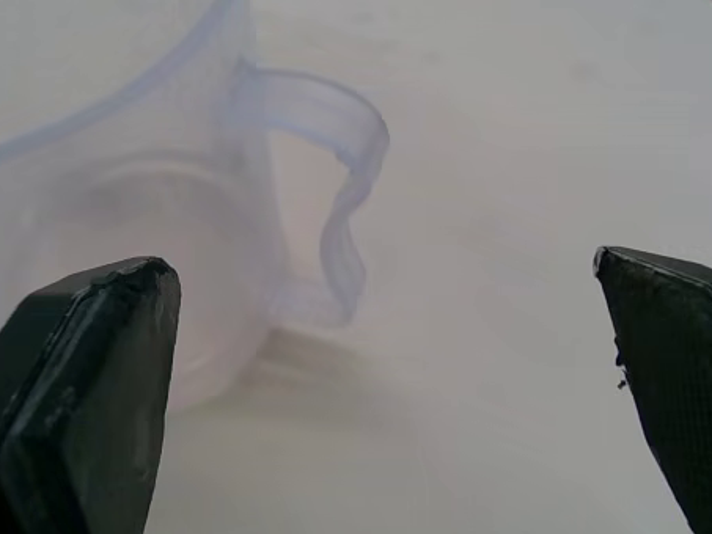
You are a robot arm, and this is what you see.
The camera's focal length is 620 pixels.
Input: How far is it from the surface at <649, 373> over to the surface at <173, 311>?
a. 0.6 inches
b. 2.8 inches
c. 1.3 inches
d. 5.9 inches
Output: b
Input: How far is the surface at <117, 373> from the surface at <165, 374>?
a. 0.4 inches
b. 0.1 inches
c. 0.9 inches
d. 0.2 inches
Output: c
Input: Work out how far the surface at <653, 285> is from the camera's viewpoint.
a. 3.2 inches
b. 1.1 inches
c. 1.9 inches
d. 0.6 inches
Output: a
Input: Calculate the distance from the surface at <664, 402> to the surface at <148, 476>.
a. 2.7 inches
b. 1.7 inches
Output: a
Input: i need the depth for the surface at <664, 402>
a. 3.1 inches
b. 1.1 inches
c. 1.9 inches
d. 0.7 inches
Output: a
Input: distance from camera to the surface at <649, 373>?
a. 7.1 inches
b. 3.3 inches
Output: b
